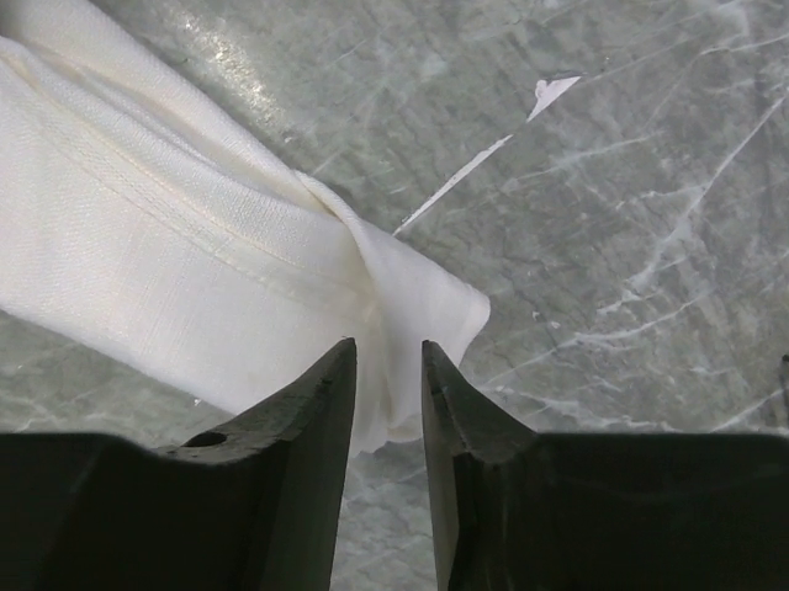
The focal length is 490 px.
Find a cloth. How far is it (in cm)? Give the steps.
Pixel: (163, 243)
Edge pixels: (108, 355), (263, 146)
Span in pixels = √((263 - 108)² + (355 - 146)²) = 260 px
True span ≈ 8.8 cm
Distance from the camera = focal length · true span / span in pixels = 490 · 8.8 / 260 = 16.6 cm
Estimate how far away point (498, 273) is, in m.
0.200
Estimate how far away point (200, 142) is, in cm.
15.4
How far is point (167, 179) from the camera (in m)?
0.151
